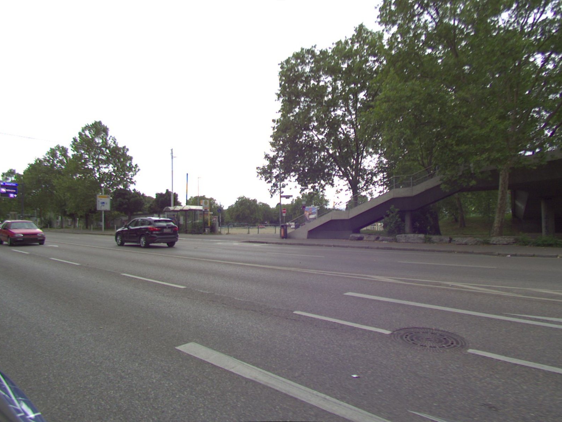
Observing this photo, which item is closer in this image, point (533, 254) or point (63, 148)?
point (533, 254)

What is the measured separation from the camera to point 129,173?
47.2 m

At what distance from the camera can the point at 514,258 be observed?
13.3m

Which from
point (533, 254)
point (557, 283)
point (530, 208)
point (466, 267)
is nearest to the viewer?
point (557, 283)

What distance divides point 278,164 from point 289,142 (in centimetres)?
402

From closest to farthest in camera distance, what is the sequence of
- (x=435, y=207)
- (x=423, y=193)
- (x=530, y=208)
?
(x=423, y=193) → (x=435, y=207) → (x=530, y=208)

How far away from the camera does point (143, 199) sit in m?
44.4

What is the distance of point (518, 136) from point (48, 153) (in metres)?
64.3

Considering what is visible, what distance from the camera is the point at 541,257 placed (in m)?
14.1

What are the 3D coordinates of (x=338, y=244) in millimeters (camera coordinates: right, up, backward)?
(3381, -1919, -20514)

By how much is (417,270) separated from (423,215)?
21.4 meters

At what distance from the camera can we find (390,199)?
947 inches

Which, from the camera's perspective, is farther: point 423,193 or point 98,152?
point 98,152

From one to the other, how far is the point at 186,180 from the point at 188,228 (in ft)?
74.4

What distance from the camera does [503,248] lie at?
16333 mm

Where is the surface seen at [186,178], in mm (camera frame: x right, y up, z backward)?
(-10660, 3562, -39671)

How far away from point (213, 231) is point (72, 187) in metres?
23.6

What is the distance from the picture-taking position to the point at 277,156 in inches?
1216

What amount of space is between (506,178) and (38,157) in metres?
66.4

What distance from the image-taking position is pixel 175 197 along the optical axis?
4058 centimetres

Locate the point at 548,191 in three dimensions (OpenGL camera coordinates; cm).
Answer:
(2045, 143, -2668)

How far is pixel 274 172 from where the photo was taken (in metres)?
33.1
